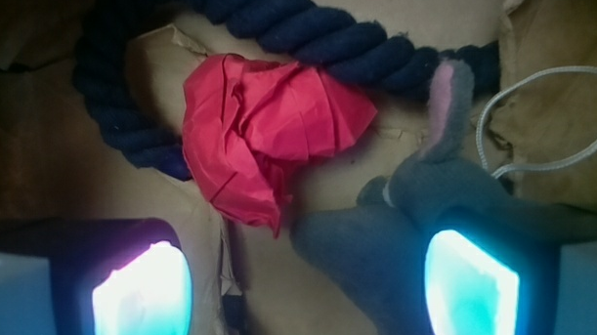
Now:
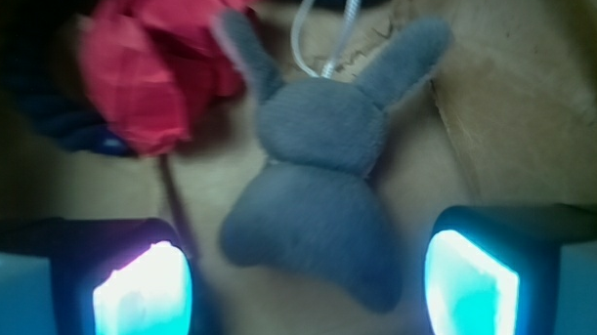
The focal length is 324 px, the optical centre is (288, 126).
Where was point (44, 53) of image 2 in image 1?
[120, 56]
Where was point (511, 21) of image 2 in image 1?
[594, 146]
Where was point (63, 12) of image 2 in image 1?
[147, 15]
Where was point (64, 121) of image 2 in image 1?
[137, 139]
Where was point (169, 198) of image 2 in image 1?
[225, 229]
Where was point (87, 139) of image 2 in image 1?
[157, 160]
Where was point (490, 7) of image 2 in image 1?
[580, 127]
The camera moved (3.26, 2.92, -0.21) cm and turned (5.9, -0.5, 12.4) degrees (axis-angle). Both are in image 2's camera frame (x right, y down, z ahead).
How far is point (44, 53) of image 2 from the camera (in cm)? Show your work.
In image 1: (120, 56)
Lens distortion: too large to triangulate
Estimated depth ≈ 12.1 cm
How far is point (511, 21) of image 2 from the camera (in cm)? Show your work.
In image 1: (594, 146)
Lens distortion: too large to triangulate
Estimated depth ≈ 10.3 cm
